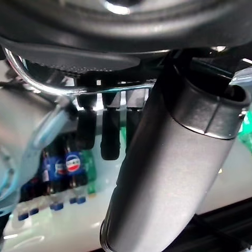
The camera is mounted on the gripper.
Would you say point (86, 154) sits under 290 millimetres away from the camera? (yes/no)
no

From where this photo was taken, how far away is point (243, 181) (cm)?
I'd estimate 66.8 centimetres.

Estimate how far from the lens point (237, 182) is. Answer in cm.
It's about 66.4 centimetres away.

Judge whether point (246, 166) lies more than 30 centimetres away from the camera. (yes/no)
yes

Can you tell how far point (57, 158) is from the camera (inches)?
Looks like 21.6 inches.

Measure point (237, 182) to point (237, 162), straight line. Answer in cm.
It comes to 7.8 centimetres.

